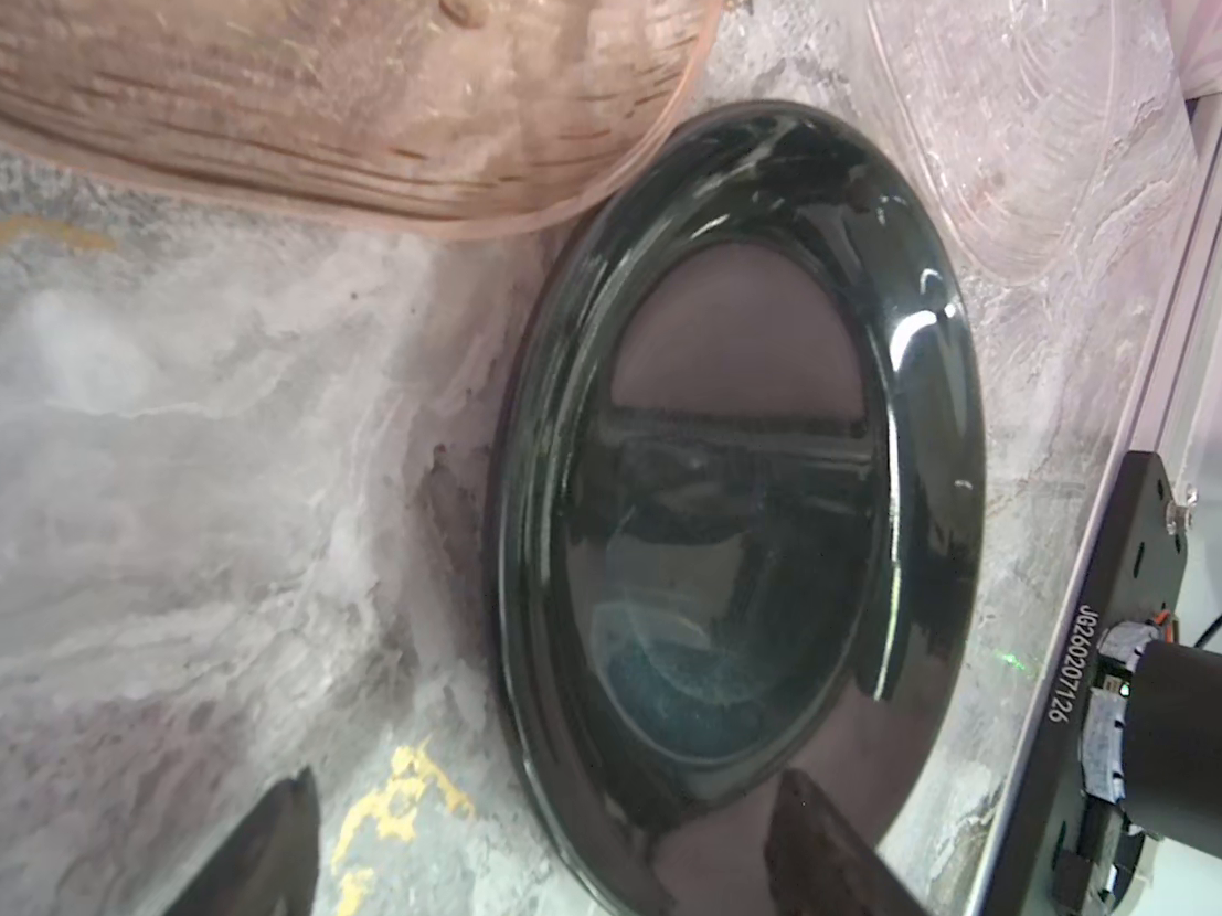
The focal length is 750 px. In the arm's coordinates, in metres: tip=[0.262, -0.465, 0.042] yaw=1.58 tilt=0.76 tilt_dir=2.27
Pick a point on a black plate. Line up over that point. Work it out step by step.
Black plate: at (733, 508)
Spot straight below the gripper: (424, 728)
Gap right in the image ~ 0.066 m
Gap up in the image ~ 0.027 m
Image right, in the arm's axes = (cos(yaw), sin(yaw)) = (cos(1.58), sin(1.58)) = (-0.009, 1.000)
Image up, in the arm's axes = (-sin(yaw), cos(yaw)) = (-1.000, -0.009)
Move = gap right * image right + gap up * image up = 0.066 * (-0.009, 1.000) + 0.027 * (-1.000, -0.009) = (-0.028, 0.066) m
Target = tip + move = (0.262, -0.465) + (-0.028, 0.066) = (0.234, -0.399) m
Distance to move = sqrt((-0.028)**2 + 0.066**2) = 0.072 m
Lined up before the move (within 0.02 m)? 0.072 >= 0.02, so no
